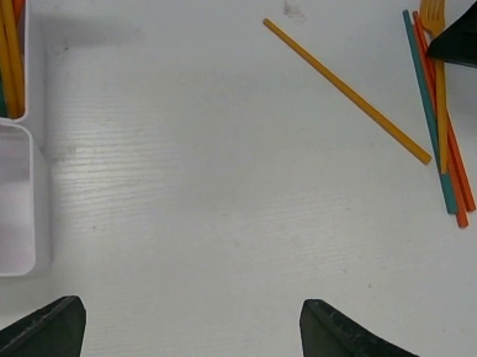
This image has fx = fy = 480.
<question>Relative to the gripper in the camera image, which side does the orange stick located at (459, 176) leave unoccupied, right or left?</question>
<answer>Left.</answer>
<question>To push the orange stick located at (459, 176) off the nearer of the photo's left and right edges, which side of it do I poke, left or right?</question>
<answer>Left.</answer>
